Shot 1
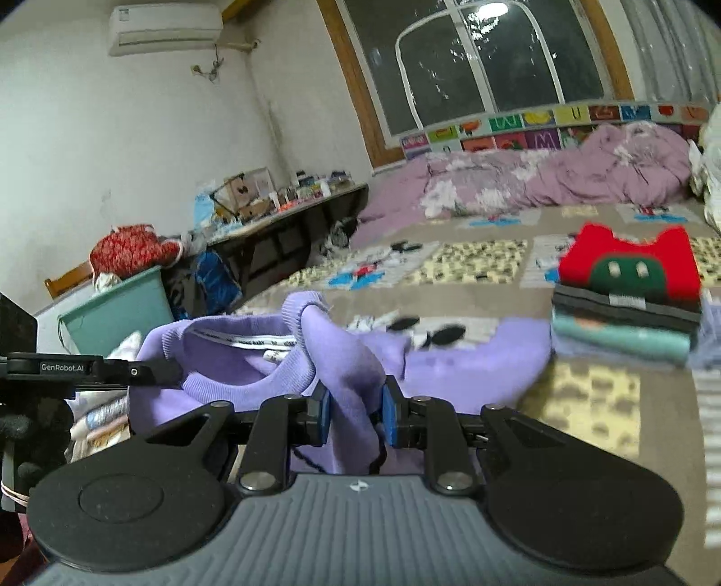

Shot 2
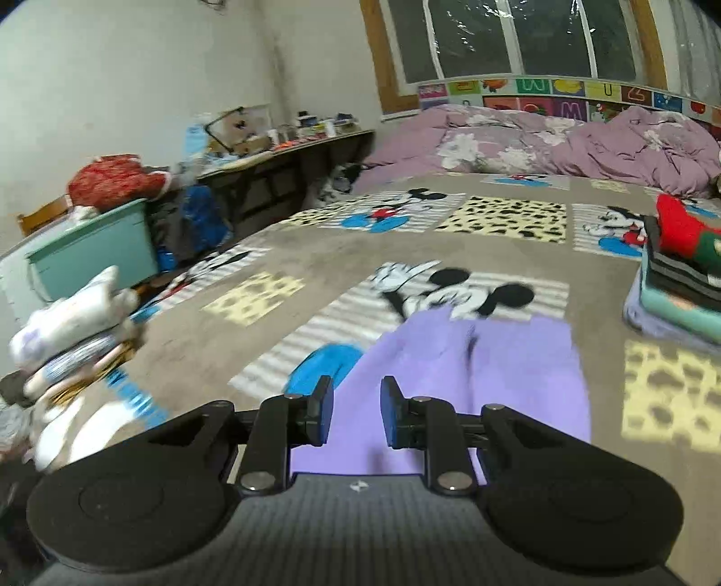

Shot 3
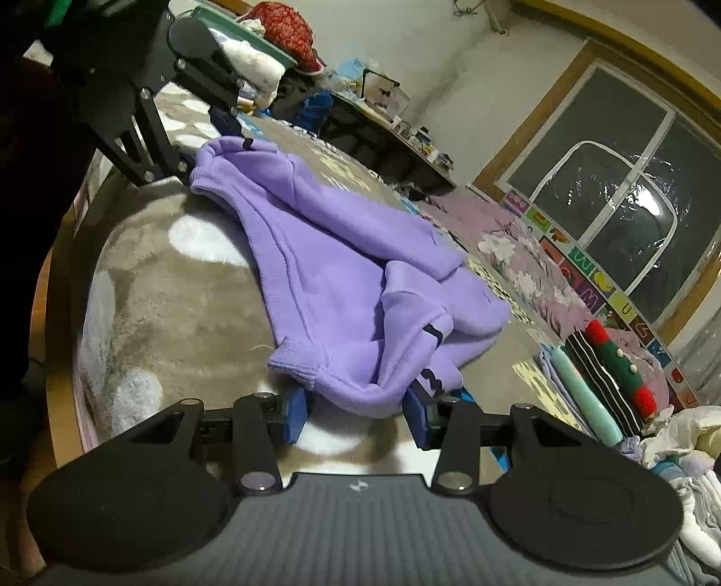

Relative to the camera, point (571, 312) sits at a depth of 1.31 m.
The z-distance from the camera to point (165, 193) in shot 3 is 0.20 m.
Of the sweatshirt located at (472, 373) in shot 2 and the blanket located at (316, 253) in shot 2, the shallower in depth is the sweatshirt.
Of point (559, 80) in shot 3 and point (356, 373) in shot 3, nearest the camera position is point (356, 373) in shot 3.
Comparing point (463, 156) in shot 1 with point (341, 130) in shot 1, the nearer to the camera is point (463, 156) in shot 1.
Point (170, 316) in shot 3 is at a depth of 0.15 m.
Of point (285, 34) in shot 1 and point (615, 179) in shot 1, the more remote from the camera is point (285, 34) in shot 1.
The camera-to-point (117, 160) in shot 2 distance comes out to 1.01 m.
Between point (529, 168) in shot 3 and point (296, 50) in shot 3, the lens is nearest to point (296, 50) in shot 3.
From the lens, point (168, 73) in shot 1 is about 1.54 m away.
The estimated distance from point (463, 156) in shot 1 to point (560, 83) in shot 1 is 0.66 m.
